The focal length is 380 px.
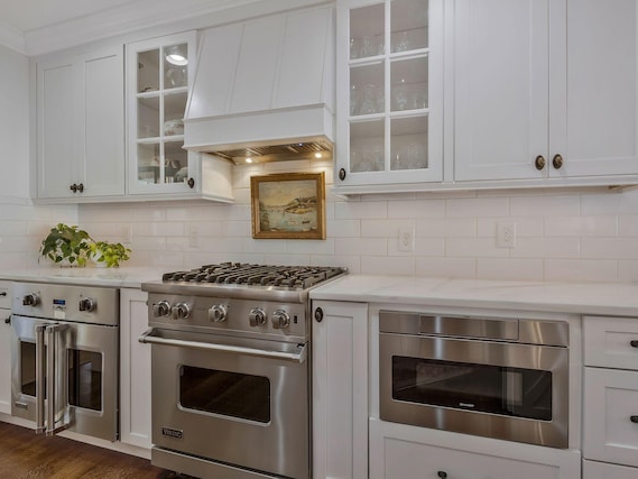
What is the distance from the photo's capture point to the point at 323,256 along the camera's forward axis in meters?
2.25

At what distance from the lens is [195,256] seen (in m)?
2.54

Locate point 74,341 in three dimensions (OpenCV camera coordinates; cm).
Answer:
(-134, 56, 204)

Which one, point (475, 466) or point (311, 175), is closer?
point (475, 466)

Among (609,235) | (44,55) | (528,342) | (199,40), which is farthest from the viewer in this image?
(44,55)

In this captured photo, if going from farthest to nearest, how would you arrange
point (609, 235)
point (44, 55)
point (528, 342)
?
point (44, 55) > point (609, 235) > point (528, 342)

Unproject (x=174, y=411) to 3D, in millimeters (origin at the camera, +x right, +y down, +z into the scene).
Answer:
(-688, 816, 1783)

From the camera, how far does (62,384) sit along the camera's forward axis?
2052mm

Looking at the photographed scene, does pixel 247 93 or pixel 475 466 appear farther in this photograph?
pixel 247 93

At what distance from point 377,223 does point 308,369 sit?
0.93 metres

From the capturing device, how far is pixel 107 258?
250 centimetres

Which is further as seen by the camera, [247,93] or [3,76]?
[3,76]

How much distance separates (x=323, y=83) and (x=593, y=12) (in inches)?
45.1

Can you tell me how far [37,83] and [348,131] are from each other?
2280 millimetres

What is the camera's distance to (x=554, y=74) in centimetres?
157

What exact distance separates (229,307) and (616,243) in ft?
5.99

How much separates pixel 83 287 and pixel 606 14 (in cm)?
273

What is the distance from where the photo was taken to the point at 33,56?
2592 millimetres

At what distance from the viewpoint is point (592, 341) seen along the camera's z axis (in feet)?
4.24

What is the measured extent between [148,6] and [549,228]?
8.37ft

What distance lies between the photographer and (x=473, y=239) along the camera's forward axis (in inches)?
78.0

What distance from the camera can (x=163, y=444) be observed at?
1.81m

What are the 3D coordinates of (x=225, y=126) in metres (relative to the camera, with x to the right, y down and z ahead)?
(-0.48, -0.58, 1.93)
